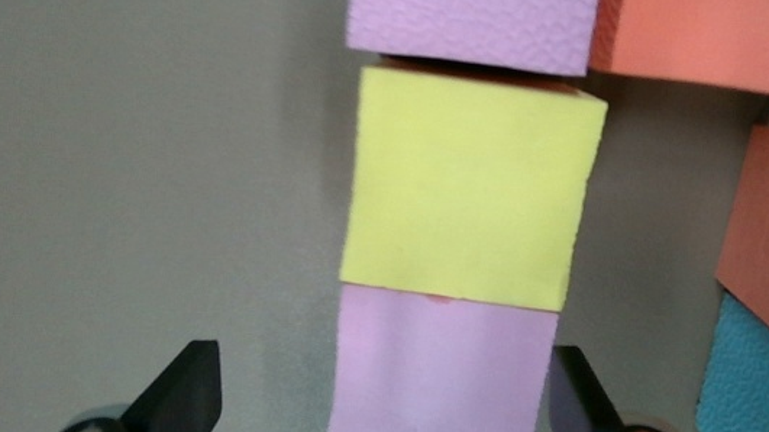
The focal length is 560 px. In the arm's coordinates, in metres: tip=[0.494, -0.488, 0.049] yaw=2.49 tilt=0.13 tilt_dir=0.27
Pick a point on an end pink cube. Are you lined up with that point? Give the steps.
End pink cube: pixel (439, 390)
Going straight down, the gripper lands at: (386, 375)
Gap right in the image ≈ 0.016 m
Gap up in the image ≈ -0.003 m
Image right, in the arm's axes = (cos(yaw), sin(yaw)) = (cos(2.49), sin(2.49)) = (-0.795, 0.606)
Image up, in the arm's axes = (-sin(yaw), cos(yaw)) = (-0.606, -0.795)
Move = gap right × image right + gap up × image up = 0.016 × (-0.795, 0.606) + (-0.003) × (-0.606, -0.795) = (-0.011, 0.012) m
New position = tip + move = (0.494, -0.488) + (-0.011, 0.012) = (0.483, -0.476) m
Distance to move = √((-0.011)² + 0.012²) = 0.016 m
Lined up (within 0.02 m)? 0.016 < 0.02, so yes
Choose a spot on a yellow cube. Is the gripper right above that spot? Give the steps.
Yellow cube: pixel (468, 186)
Going straight down, the gripper lands at: (386, 375)
Gap right in the image ≈ 0.024 m
Gap up in the image ≈ 0.057 m
Image right, in the arm's axes = (cos(yaw), sin(yaw)) = (cos(2.49), sin(2.49)) = (-0.795, 0.606)
Image up, in the arm's axes = (-sin(yaw), cos(yaw)) = (-0.606, -0.795)
Move = gap right × image right + gap up × image up = 0.024 × (-0.795, 0.606) + 0.057 × (-0.606, -0.795) = (-0.054, -0.031) m
New position = tip + move = (0.494, -0.488) + (-0.054, -0.031) = (0.440, -0.519) m
Distance to move = √((-0.054)² + (-0.031)²) = 0.062 m
Lined up (within 0.02 m)? 0.062 ≥ 0.02, so no
